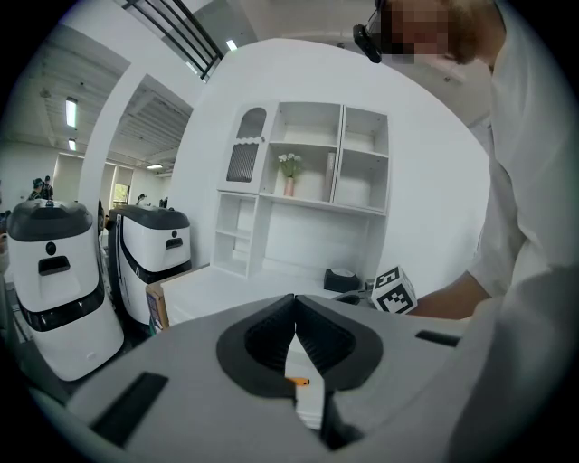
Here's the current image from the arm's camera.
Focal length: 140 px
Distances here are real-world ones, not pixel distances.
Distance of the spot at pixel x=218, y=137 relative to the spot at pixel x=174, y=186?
28 inches
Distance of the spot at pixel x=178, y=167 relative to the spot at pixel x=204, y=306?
58 inches
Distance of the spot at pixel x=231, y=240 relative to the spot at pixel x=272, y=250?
13 inches
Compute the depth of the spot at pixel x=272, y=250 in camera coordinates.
39 inches
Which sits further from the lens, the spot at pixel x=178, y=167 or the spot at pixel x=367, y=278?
the spot at pixel x=178, y=167
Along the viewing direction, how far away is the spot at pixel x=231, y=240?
38 inches
